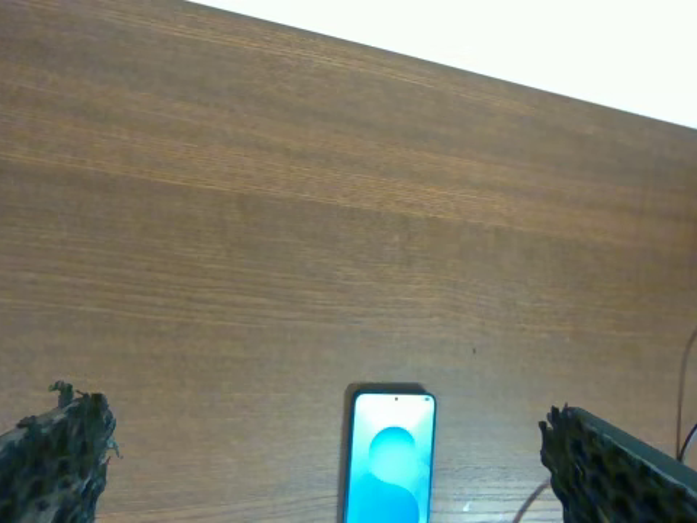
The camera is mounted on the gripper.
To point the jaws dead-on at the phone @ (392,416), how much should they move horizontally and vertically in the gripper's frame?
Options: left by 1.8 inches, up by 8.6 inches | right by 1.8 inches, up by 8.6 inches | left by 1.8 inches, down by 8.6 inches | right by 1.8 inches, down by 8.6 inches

right by 1.8 inches, down by 8.6 inches

